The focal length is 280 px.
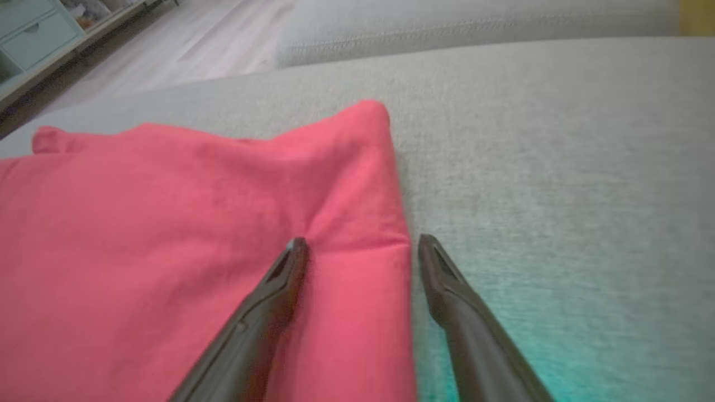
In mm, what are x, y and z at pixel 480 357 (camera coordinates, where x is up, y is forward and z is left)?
(-31, 63, -28)

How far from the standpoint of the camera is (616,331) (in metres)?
0.081

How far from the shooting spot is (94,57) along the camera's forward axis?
180.0cm

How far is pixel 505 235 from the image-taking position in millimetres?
105

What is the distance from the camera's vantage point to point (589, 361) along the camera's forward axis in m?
0.078

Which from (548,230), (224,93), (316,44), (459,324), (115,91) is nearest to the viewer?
(459,324)

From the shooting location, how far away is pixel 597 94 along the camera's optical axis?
147mm

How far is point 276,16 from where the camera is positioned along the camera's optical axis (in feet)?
4.962

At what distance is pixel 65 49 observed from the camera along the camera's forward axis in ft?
4.762

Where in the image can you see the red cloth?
(168, 223)

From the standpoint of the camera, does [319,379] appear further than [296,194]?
No

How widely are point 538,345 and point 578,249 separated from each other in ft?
0.129

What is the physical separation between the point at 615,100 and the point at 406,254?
14.9 cm

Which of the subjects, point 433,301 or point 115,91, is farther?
point 115,91

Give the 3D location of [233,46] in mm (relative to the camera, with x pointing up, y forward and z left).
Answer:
(886, 1355, 622)

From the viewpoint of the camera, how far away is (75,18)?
1.589 metres

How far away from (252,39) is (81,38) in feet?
3.733

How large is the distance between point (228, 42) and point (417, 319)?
5.841ft
